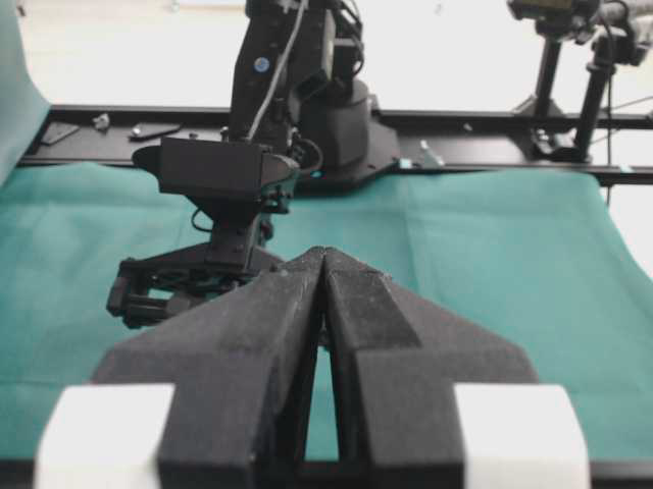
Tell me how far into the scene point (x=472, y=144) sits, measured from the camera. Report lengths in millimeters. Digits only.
780
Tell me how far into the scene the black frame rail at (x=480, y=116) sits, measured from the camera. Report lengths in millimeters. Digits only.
815
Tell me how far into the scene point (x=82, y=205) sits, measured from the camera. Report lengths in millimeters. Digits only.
638
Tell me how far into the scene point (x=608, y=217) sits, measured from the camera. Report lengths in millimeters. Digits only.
642
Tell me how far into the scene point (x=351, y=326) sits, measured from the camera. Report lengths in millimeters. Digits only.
69
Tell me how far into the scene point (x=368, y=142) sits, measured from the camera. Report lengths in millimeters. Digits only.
719
